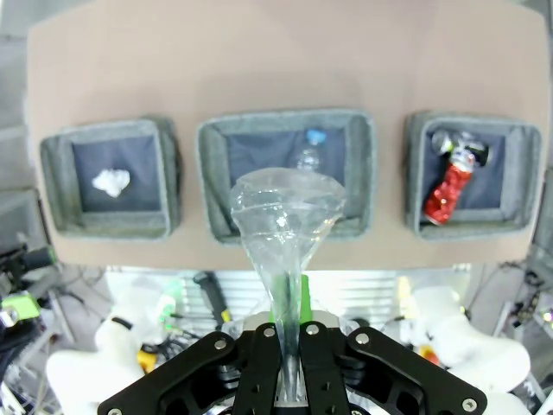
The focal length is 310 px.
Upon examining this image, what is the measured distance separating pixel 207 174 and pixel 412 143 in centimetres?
35.9

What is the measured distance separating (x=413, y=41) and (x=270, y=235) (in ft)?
1.784

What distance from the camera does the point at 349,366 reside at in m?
0.097

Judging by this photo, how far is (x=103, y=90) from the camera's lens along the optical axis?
21.18 inches

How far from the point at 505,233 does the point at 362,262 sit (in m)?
0.310

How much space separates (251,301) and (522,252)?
0.731m

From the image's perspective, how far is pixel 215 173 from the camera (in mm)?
565

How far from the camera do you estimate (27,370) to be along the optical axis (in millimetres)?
2109

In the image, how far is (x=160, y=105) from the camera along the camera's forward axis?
54.7 centimetres

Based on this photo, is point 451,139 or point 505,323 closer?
point 451,139

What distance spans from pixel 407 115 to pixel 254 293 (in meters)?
0.587

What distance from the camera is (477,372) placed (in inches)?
18.43

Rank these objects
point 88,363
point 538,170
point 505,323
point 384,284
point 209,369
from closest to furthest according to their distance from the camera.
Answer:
point 209,369 < point 538,170 < point 88,363 < point 384,284 < point 505,323

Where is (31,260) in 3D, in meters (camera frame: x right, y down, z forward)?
(-0.281, 0.051, 0.286)

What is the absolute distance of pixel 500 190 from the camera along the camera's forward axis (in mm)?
558

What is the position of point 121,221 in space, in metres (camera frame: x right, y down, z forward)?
(-0.329, 0.012, 0.623)

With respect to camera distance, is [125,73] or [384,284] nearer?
[125,73]

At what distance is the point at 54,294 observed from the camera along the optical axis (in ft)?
5.978

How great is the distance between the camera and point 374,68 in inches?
19.91

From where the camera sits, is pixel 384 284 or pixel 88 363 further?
pixel 384 284

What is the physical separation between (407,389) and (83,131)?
641 millimetres

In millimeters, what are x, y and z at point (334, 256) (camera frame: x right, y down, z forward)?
(120, 81, 634)

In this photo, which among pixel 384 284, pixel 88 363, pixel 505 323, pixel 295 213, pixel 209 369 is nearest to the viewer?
pixel 209 369
